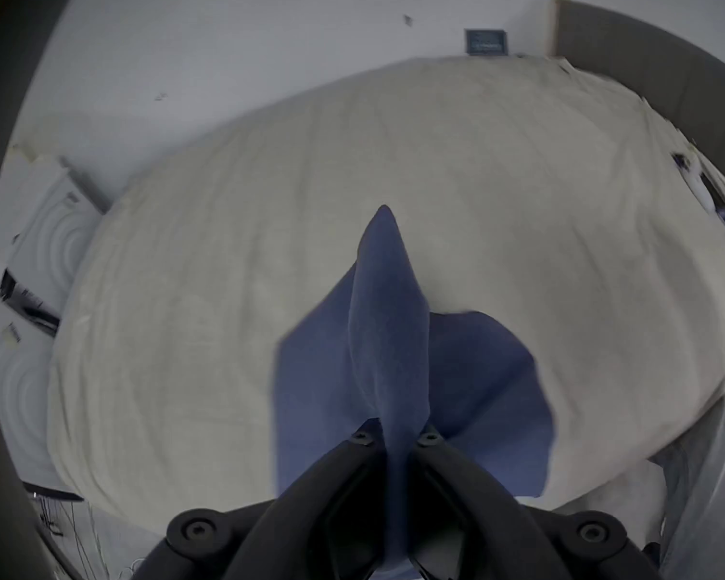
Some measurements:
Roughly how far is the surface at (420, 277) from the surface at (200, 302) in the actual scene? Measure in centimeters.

roughly 30.7 cm

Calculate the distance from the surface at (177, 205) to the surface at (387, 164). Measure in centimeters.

roughly 52.5 cm

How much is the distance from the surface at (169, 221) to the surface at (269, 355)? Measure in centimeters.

roughly 49.9 cm

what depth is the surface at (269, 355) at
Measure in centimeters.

roughly 28.1 cm

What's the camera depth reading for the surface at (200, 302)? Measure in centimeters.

roughly 35.5 cm

